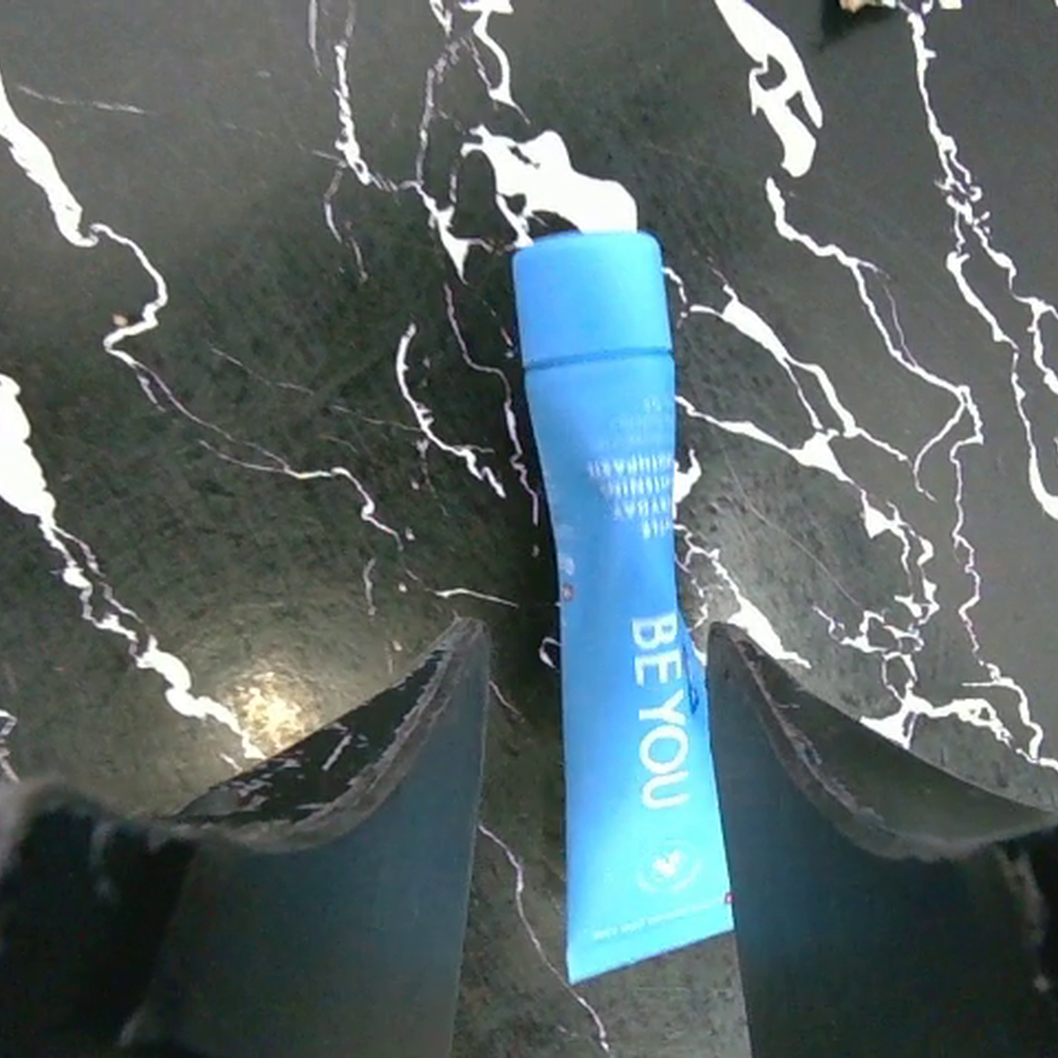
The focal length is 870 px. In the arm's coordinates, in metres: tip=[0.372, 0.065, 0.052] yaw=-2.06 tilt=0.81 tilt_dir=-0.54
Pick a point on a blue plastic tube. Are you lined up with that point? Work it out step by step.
Blue plastic tube: at (644, 858)
Where the gripper would land if it went straight down: (599, 635)
Offset right in the image ≈ 0.008 m
Offset up in the image ≈ -0.045 m
Image right, in the arm's axes = (cos(yaw), sin(yaw)) = (cos(-2.06), sin(-2.06)) = (-0.470, -0.883)
Image up, in the arm's axes = (-sin(yaw), cos(yaw)) = (0.883, -0.470)
Move = offset right * image right + offset up * image up = 0.008 * (-0.470, -0.883) + (-0.045) * (0.883, -0.470) = (-0.043, 0.014) m
Goal = tip + move = (0.372, 0.065) + (-0.043, 0.014) = (0.329, 0.079) m
Length of the move = sqrt((-0.043)^2 + 0.014^2) = 0.045 m
Lined up (within 0.02 m)? 0.045 >= 0.02, so no
